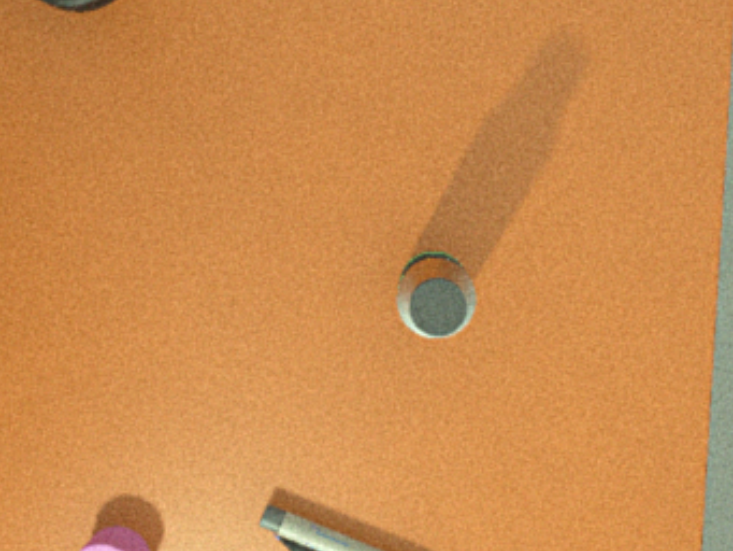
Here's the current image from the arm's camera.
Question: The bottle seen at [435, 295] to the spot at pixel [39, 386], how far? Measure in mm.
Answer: ~306 mm

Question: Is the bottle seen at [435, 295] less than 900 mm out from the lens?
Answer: yes

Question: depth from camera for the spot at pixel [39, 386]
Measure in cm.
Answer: ~51.8 cm

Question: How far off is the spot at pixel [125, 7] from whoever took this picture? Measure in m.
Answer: ~0.486 m

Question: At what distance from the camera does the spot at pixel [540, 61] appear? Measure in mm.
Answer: ~472 mm

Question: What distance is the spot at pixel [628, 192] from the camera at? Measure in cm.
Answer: ~47.7 cm

